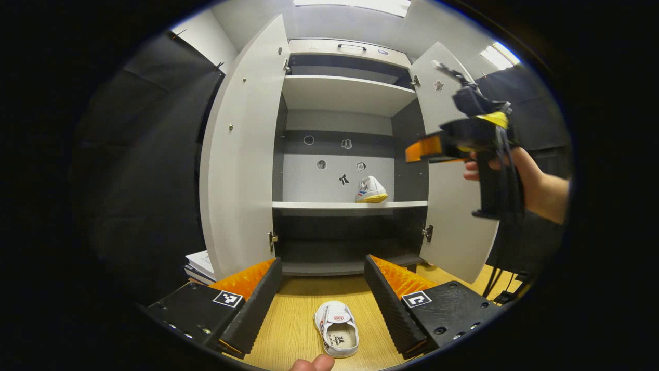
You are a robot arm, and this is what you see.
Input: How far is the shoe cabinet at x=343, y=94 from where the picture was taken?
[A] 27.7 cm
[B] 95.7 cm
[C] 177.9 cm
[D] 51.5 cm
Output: [D]
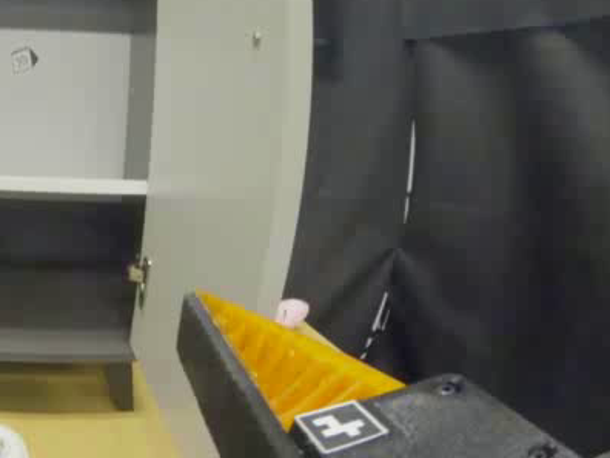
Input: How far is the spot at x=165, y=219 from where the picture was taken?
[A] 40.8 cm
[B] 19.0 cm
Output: [A]
